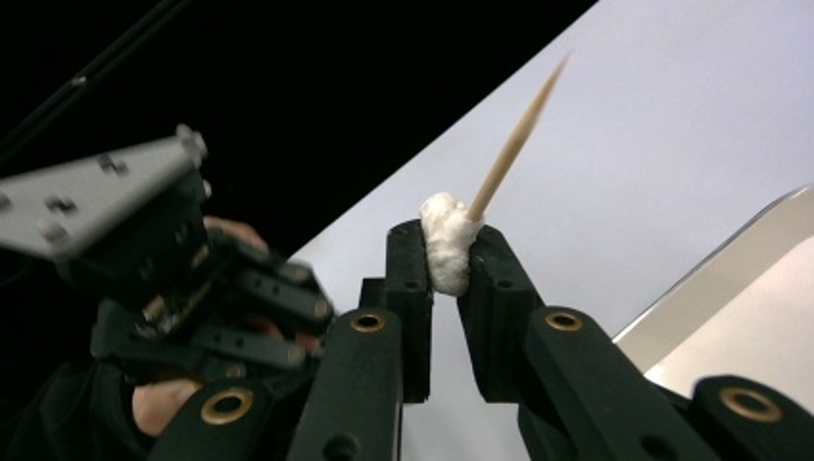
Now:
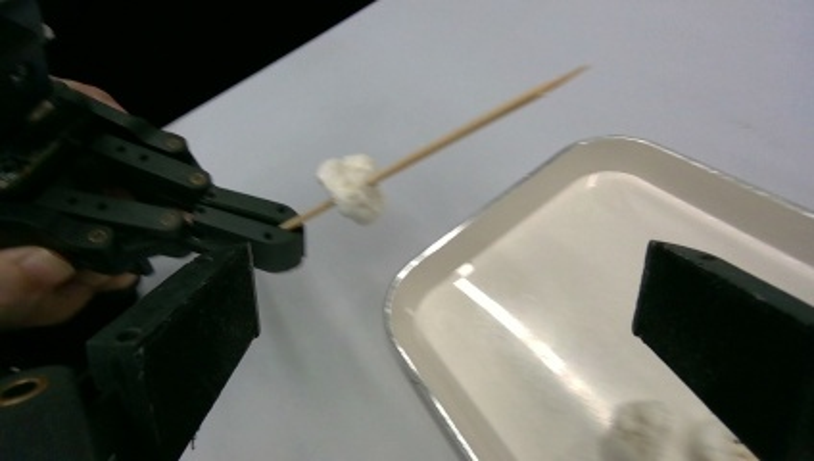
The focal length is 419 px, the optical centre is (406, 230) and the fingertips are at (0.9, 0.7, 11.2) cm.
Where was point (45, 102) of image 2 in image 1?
[203, 247]
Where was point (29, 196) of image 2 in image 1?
[185, 336]
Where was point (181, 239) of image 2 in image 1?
[306, 369]
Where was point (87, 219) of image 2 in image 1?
[226, 357]
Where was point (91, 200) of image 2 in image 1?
[231, 337]
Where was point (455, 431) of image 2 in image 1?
out of view
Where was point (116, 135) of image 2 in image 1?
[254, 269]
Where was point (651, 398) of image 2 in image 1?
out of view
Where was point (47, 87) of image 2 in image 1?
[203, 236]
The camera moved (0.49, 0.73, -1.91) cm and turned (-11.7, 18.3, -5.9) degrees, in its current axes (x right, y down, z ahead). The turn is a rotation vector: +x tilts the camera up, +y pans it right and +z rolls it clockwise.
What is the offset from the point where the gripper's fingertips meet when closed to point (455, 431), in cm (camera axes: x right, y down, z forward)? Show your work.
Match in image 1: out of view, so can't triangulate
Depth by eye ~ 14.5 cm
Right of the camera = (x - centre x) * depth / focal length = (455 - 406) * 14.5 / 419 = 1.7 cm
Down from the camera = (y - centre y) * depth / focal length = (431 - 230) * 14.5 / 419 = 7.0 cm
Offset = (right, down, depth) - fingertips = (1.7, 7.0, 14.5) - (0.9, 0.7, 11.2) = (0.8, 6.3, 3.3) cm
Between the fingers? no
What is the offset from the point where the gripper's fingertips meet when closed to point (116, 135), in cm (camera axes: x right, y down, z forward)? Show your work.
Match in image 1: (254, 269)
Lens distortion: too large to triangulate
Depth by eye ~ 16.3 cm
Right of the camera = (x - centre x) * depth / focal length = (116 - 406) * 16.3 / 419 = -11.3 cm
Down from the camera = (y - centre y) * depth / focal length = (135 - 230) * 16.3 / 419 = -3.7 cm
Offset = (right, down, depth) - fingertips = (-11.3, -3.7, 16.3) - (0.9, 0.7, 11.2) = (-12.2, -4.4, 5.1) cm
Between the fingers? no
